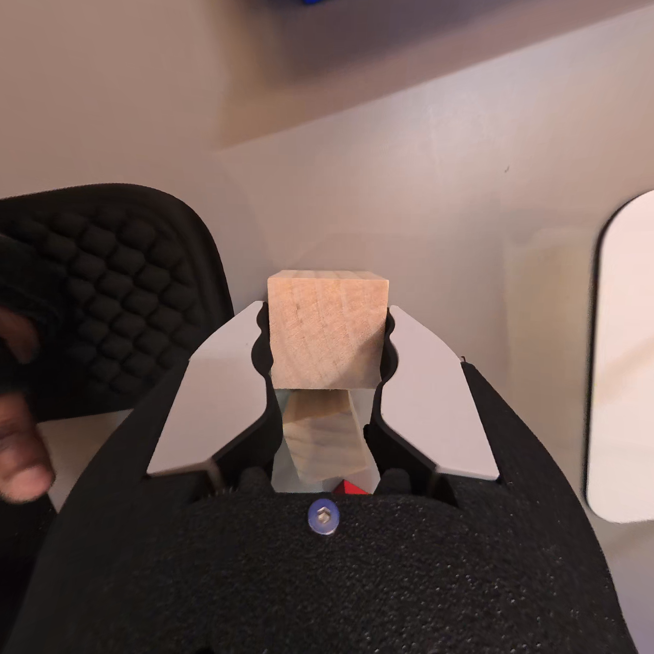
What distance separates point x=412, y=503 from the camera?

Approximately 5.1 cm.

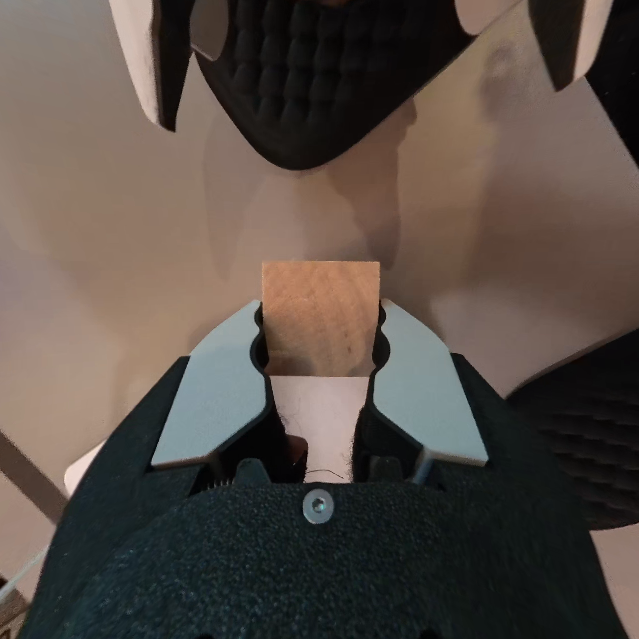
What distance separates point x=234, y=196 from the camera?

Approximately 19.6 cm.

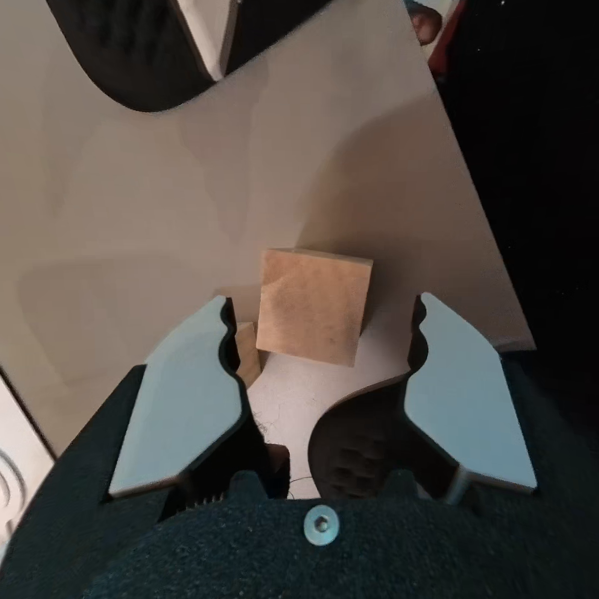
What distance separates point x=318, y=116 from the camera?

Approximately 17.6 cm.

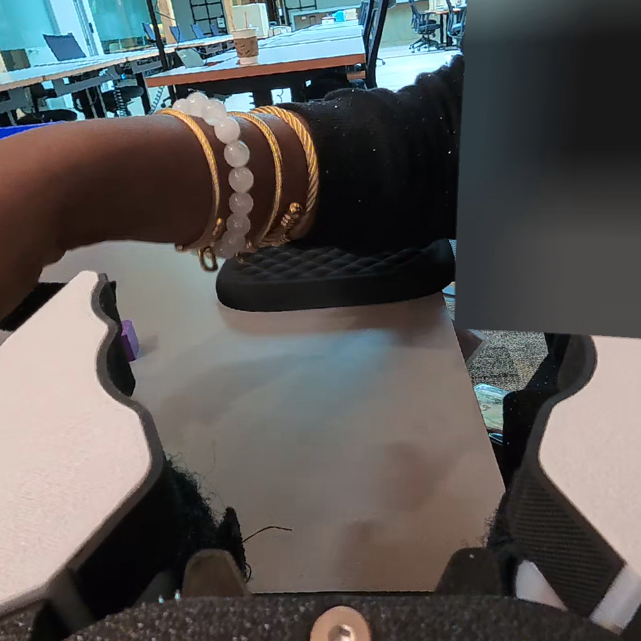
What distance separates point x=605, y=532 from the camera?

Approximately 6.3 cm.

